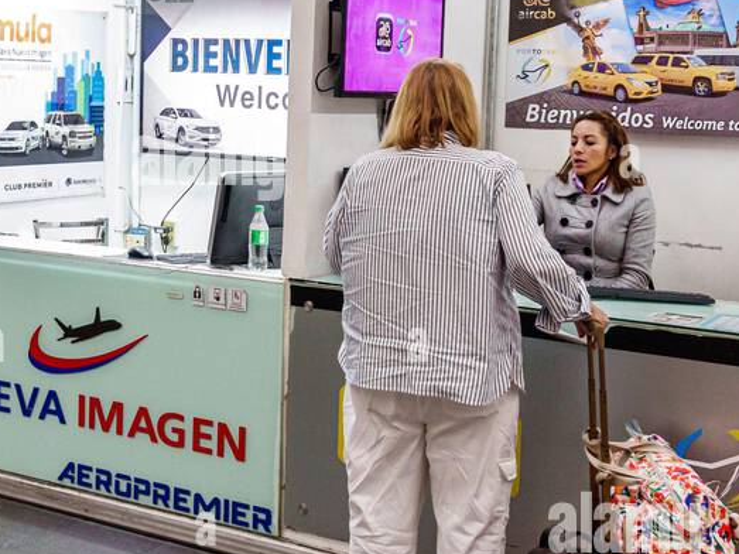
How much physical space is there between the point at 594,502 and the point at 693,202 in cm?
237

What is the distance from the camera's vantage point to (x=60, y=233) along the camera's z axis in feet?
17.0

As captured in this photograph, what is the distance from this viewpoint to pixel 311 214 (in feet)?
13.5

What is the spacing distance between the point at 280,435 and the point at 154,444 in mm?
494

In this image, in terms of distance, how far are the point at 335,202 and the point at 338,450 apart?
3.03ft

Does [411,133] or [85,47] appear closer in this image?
[411,133]

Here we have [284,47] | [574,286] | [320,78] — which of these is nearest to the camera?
[574,286]

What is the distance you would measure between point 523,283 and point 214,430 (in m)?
1.42

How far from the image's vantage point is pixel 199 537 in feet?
14.0

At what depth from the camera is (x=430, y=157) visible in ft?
10.6

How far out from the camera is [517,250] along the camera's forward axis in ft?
10.3

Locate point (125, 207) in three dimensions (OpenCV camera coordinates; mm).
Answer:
(-1049, -300, 5602)

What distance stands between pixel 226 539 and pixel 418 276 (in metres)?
1.43

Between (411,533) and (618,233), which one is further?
(618,233)

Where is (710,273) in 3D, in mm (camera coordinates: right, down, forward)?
(1318, -18, 5388)

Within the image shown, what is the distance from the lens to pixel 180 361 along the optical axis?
4.27m

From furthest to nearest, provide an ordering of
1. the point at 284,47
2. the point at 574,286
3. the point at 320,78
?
the point at 284,47 → the point at 320,78 → the point at 574,286

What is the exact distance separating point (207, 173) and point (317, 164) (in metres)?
1.38

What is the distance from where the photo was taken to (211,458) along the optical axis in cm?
424

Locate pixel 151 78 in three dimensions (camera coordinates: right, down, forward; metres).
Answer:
(-0.93, -0.85, 5.55)

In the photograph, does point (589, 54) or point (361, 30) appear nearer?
point (361, 30)

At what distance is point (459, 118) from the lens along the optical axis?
329cm

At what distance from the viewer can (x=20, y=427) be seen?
4620mm
